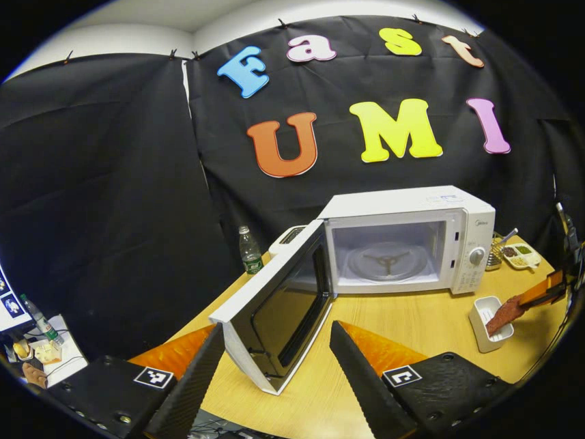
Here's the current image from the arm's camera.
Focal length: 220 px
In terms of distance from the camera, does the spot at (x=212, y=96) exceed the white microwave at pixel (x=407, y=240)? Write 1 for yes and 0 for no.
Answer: 1
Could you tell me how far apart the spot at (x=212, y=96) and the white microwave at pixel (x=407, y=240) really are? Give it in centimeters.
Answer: 116 centimeters
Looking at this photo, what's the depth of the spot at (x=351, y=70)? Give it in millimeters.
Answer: 753 millimeters
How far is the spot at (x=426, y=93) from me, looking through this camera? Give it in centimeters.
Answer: 68 centimeters
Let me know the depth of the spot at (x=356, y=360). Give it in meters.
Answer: 0.09 meters
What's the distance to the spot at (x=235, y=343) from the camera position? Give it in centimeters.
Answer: 21 centimeters
